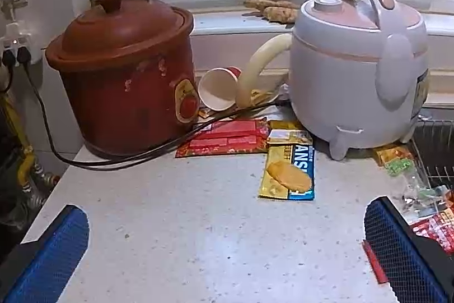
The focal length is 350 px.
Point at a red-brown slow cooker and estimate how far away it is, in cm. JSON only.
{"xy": [122, 58], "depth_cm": 41.1}
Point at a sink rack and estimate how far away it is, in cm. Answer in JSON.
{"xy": [439, 139], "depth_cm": 51.8}
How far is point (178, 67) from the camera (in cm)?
48.4
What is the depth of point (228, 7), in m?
0.680
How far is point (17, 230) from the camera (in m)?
0.890
